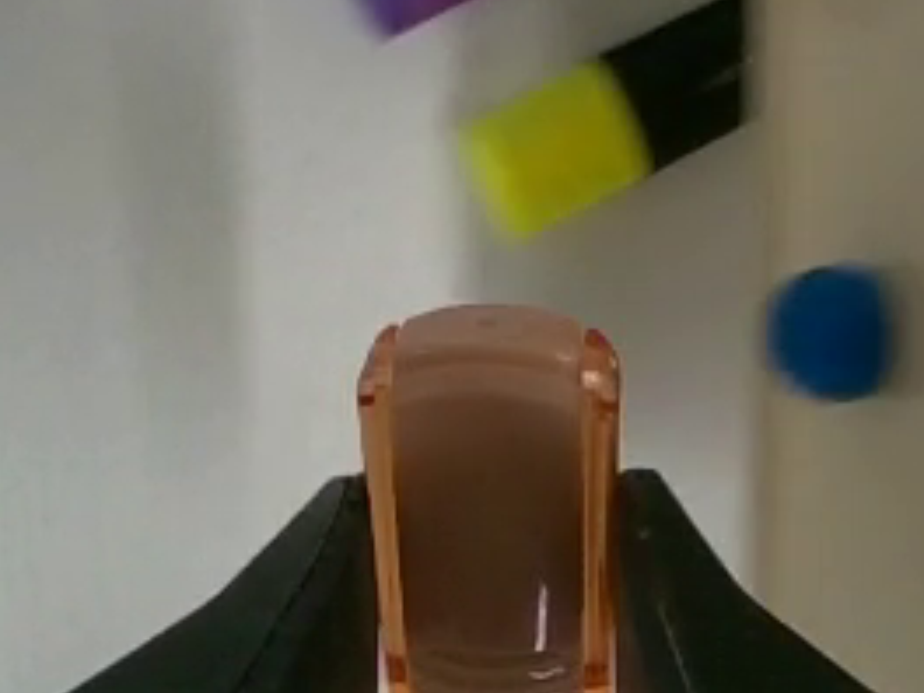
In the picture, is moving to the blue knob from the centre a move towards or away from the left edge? away from
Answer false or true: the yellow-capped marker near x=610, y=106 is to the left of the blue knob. true
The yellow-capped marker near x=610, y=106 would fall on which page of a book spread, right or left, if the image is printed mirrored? left
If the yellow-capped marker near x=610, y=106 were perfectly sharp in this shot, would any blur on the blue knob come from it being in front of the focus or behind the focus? in front of the focus
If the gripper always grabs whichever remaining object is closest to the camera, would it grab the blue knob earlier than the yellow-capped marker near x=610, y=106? yes
